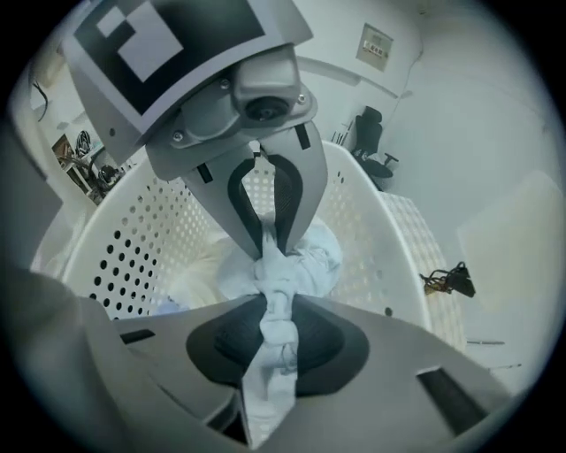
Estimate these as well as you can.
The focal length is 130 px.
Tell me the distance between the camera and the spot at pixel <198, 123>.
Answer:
6 centimetres
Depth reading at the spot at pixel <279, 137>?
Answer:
9 centimetres
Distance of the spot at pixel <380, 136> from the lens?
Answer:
147 centimetres
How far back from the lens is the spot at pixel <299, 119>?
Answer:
8 centimetres
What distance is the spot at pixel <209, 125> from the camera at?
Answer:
7 centimetres
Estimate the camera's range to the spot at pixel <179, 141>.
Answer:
7 centimetres
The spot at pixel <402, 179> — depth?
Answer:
137 centimetres
